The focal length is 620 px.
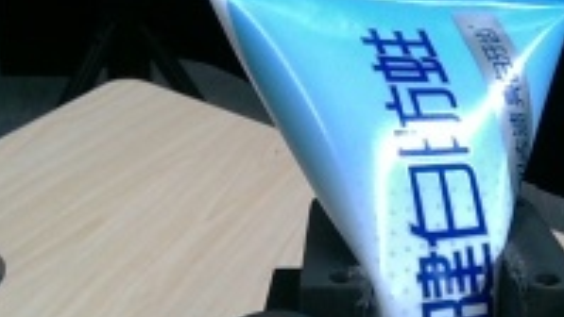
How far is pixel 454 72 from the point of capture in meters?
0.090

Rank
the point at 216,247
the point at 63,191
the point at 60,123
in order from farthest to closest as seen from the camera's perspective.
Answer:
the point at 60,123 > the point at 63,191 > the point at 216,247

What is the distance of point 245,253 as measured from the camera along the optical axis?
15.44 inches

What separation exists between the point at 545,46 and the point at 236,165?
38.1 cm

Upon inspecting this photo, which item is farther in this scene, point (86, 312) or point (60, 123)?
point (60, 123)

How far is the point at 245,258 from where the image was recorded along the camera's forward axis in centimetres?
38.7

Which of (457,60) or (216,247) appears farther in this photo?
(216,247)

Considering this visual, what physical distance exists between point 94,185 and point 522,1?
37.3 cm

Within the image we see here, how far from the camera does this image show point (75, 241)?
1.276 ft

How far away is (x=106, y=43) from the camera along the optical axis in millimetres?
1469

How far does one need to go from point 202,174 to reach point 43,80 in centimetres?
158.0

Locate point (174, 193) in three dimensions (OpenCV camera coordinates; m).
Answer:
(-0.072, 0.025, 0.435)

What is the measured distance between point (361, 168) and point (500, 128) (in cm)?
2.2

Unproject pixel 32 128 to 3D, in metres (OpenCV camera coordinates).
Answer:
(-0.184, -0.021, 0.490)

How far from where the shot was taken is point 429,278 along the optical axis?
82 millimetres

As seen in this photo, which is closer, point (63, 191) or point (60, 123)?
point (63, 191)

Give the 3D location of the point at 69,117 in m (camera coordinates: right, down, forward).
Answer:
(-0.163, -0.031, 0.506)

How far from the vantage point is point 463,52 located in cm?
9.3

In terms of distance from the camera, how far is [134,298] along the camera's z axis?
35.5 cm

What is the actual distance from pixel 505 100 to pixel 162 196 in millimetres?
363

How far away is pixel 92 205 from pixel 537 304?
0.379m

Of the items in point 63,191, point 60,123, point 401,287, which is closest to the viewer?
point 401,287

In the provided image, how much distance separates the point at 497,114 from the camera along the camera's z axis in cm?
8.8
